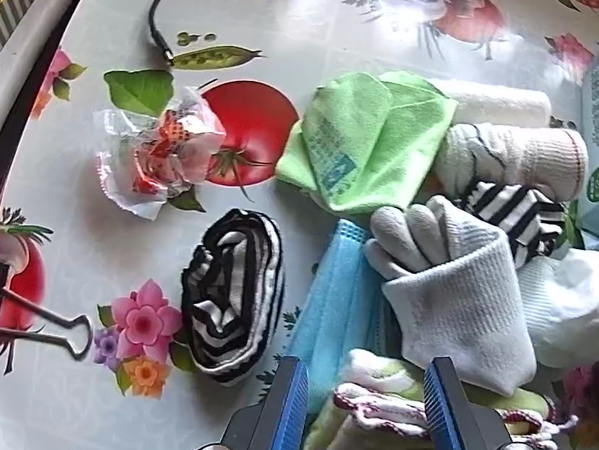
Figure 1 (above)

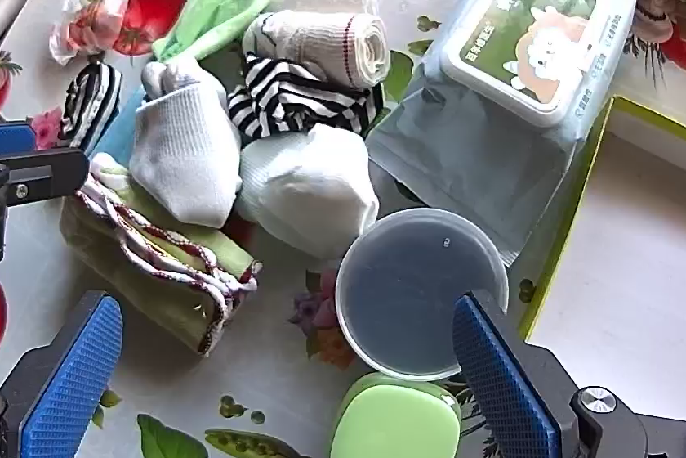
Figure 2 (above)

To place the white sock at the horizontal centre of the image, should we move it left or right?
Right.

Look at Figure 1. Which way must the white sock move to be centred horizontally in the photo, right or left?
Left.

